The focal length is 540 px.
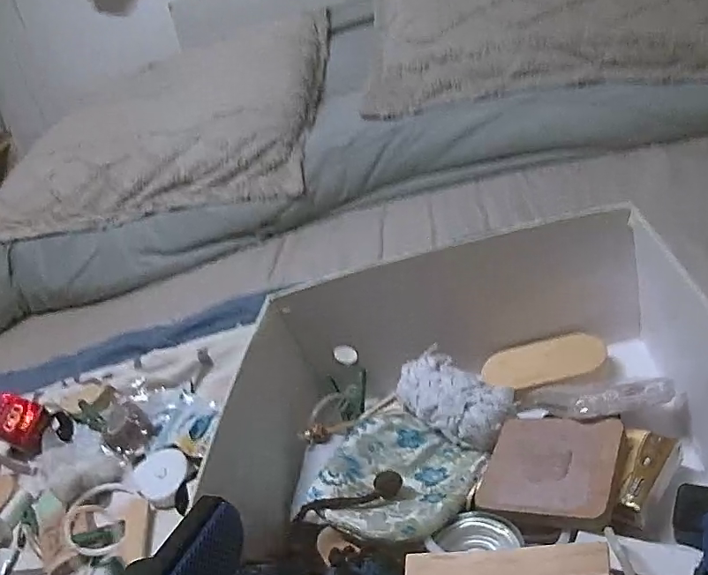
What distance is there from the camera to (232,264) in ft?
2.607

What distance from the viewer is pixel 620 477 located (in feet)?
0.795

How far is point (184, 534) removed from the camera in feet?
0.309

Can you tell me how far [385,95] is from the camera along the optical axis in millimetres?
794

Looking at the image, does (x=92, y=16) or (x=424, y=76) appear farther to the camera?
(x=92, y=16)

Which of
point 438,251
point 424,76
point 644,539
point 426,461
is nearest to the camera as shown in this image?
point 644,539

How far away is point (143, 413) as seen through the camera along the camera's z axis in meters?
0.477

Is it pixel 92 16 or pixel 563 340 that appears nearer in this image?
pixel 563 340

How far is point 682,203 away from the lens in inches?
20.66

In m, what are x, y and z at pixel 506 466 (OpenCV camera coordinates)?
(0.082, 0.098, 0.279)

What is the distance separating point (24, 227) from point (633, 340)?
0.975 metres

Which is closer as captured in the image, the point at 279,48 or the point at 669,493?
the point at 669,493

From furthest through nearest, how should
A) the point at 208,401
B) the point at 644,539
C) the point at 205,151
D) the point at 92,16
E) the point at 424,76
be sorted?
the point at 92,16, the point at 205,151, the point at 424,76, the point at 208,401, the point at 644,539

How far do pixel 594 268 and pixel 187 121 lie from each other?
755mm

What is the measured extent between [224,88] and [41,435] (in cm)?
63.0

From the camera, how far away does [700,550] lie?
20.9cm

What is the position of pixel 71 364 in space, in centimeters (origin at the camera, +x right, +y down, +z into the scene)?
(-38.1, 8.9, 64.9)

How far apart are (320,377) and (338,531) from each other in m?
0.157

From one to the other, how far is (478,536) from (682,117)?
664mm

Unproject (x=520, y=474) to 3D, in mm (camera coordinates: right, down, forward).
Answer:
(87, 101, 270)

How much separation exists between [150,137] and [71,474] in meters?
0.636

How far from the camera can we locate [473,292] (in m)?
0.372

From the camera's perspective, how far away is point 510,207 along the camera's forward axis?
2.125 ft
